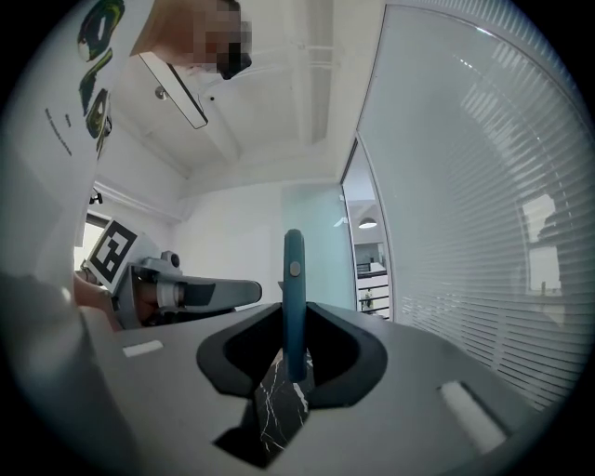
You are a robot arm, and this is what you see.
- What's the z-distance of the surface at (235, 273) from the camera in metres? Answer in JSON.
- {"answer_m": 1.87}
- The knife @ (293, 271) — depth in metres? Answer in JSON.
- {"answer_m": 0.10}
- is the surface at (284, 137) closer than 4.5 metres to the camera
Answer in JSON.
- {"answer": true}
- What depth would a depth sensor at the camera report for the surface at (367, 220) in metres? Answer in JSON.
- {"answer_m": 3.84}
